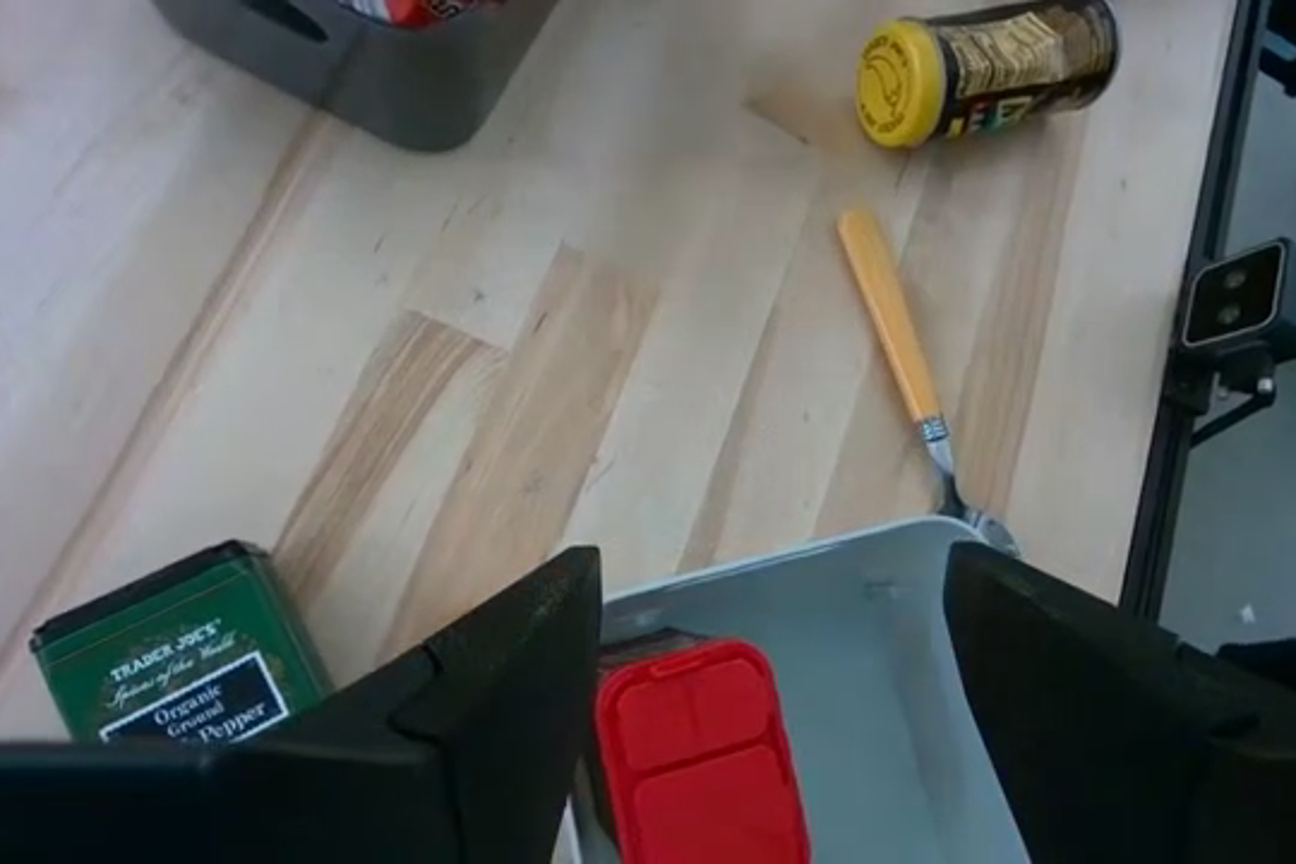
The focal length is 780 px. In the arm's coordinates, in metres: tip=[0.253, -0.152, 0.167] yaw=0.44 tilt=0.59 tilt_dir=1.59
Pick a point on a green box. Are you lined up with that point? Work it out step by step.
Green box: at (181, 661)
Going straight down, the gripper lands at: (605, 582)
Offset right in the picture ≈ -0.124 m
Offset up in the picture ≈ -0.024 m
Picture right, in the arm's axes = (cos(yaw), sin(yaw)) = (cos(0.44), sin(0.44)) = (0.905, 0.426)
Picture up, in the arm's axes = (-sin(yaw), cos(yaw)) = (-0.426, 0.905)
Move = offset right × picture right + offset up × picture up = -0.124 × (0.905, 0.426) + (-0.024) × (-0.426, 0.905) = (-0.102, -0.075) m
New position = tip + move = (0.253, -0.152) + (-0.102, -0.075) = (0.151, -0.227) m
Distance to move = √((-0.102)² + (-0.075)²) = 0.127 m
Lined up (within 0.02 m)? 0.127 ≥ 0.02, so no
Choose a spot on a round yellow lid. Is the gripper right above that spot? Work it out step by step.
Round yellow lid: at (901, 73)
Going straight down, the gripper lands at: (605, 582)
Offset right in the picture ≈ 0.109 m
Offset up in the picture ≈ 0.201 m
Picture right, in the arm's axes = (cos(yaw), sin(yaw)) = (cos(0.44), sin(0.44)) = (0.905, 0.426)
Picture up, in the arm's axes = (-sin(yaw), cos(yaw)) = (-0.426, 0.905)
Move = offset right × picture right + offset up × picture up = 0.109 × (0.905, 0.426) + 0.201 × (-0.426, 0.905) = (0.013, 0.228) m
New position = tip + move = (0.253, -0.152) + (0.013, 0.228) = (0.266, 0.076) m
Distance to move = √(0.013² + 0.228²) = 0.228 m
Lined up (within 0.02 m)? 0.228 ≥ 0.02, so no
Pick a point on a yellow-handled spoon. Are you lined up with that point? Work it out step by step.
Yellow-handled spoon: at (862, 241)
Going straight down, the gripper lands at: (605, 582)
Offset right in the picture ≈ 0.105 m
Offset up in the picture ≈ 0.143 m
Picture right, in the arm's axes = (cos(yaw), sin(yaw)) = (cos(0.44), sin(0.44)) = (0.905, 0.426)
Picture up, in the arm's axes = (-sin(yaw), cos(yaw)) = (-0.426, 0.905)
Move = offset right × picture right + offset up × picture up = 0.105 × (0.905, 0.426) + 0.143 × (-0.426, 0.905) = (0.034, 0.174) m
New position = tip + move = (0.253, -0.152) + (0.034, 0.174) = (0.287, 0.022) m
Distance to move = √(0.034² + 0.174²) = 0.177 m
Lined up (within 0.02 m)? 0.177 ≥ 0.02, so no
